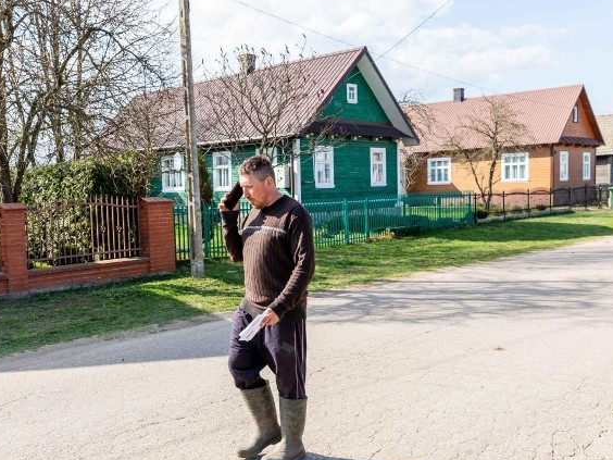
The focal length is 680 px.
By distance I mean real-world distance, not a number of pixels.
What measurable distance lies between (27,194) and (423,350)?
10608 millimetres

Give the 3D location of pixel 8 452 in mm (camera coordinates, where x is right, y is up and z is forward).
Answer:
(-1934, -1446, 4251)

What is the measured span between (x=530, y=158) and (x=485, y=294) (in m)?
27.8

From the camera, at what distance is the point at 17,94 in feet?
37.5

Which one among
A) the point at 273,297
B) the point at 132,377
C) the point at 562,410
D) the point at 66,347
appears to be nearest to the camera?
the point at 273,297

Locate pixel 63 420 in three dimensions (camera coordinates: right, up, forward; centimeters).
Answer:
(-178, -140, 485)

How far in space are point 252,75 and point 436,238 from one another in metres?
7.12

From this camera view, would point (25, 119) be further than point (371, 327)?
Yes

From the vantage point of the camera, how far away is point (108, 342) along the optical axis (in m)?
7.59

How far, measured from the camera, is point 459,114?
40330 mm

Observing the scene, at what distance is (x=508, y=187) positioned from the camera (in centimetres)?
3686

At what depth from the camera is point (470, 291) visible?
10.6 metres

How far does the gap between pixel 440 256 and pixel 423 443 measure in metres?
11.6

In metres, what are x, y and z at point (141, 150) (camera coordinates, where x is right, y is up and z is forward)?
(-3.96, 1.91, 16.09)

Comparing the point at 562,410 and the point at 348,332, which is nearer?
the point at 562,410

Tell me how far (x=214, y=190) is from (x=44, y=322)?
57.2 feet

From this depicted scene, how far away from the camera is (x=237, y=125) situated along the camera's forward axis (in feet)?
66.7

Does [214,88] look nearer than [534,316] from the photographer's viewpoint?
No

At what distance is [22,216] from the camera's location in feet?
34.8

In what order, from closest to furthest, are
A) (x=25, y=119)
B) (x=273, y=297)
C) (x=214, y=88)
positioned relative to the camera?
(x=273, y=297) → (x=25, y=119) → (x=214, y=88)

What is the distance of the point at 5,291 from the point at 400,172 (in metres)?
19.6

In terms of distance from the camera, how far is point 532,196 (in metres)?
35.3

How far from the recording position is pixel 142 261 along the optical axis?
12.4 m
